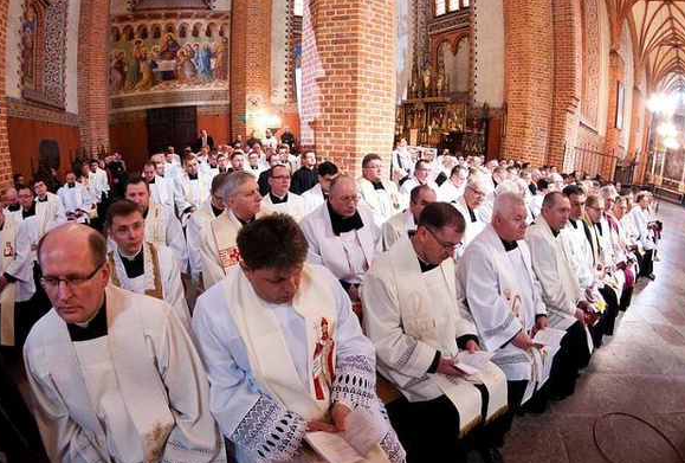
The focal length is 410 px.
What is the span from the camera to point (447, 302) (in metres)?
2.49

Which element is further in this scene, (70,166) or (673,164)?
(673,164)

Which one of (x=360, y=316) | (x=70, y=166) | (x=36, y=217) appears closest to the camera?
(x=360, y=316)

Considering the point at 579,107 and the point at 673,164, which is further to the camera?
the point at 673,164

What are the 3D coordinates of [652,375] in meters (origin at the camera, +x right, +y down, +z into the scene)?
(2.70, 1.26, 3.62)

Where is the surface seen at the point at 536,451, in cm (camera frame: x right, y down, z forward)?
(126, 143, 266)

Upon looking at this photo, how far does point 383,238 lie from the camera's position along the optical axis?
4.39 meters

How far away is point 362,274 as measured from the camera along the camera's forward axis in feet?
12.0

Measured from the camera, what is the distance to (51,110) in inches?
402

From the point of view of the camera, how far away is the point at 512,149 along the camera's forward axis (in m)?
12.5

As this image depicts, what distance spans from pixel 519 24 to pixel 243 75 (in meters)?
9.56

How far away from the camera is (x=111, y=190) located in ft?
34.0

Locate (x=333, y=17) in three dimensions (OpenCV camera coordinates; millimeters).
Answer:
(-141, -3028, 5832)

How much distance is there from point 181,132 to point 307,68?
11.6m

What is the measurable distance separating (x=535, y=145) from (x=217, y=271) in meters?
11.6

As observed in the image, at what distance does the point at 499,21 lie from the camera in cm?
1446

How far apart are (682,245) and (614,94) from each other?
12.4 metres

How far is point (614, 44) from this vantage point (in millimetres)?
18119

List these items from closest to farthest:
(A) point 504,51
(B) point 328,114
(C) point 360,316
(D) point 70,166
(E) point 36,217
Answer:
(C) point 360,316
(E) point 36,217
(B) point 328,114
(D) point 70,166
(A) point 504,51

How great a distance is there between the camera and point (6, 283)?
382 centimetres

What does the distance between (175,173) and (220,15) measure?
404 inches

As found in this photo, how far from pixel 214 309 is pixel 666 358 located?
4.31m

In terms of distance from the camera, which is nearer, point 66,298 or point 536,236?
point 66,298
